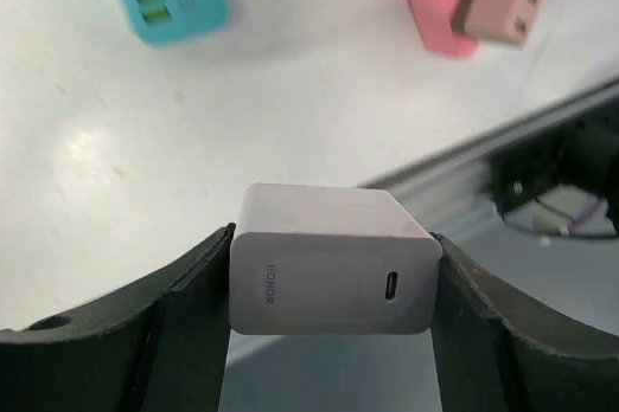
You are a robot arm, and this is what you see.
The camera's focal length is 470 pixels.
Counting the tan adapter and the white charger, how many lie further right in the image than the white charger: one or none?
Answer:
one
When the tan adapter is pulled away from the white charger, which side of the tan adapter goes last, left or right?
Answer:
left
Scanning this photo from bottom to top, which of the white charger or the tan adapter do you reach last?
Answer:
the tan adapter
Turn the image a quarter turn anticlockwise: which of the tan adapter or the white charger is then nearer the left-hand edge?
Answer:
the tan adapter
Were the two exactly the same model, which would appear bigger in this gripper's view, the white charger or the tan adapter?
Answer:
the white charger
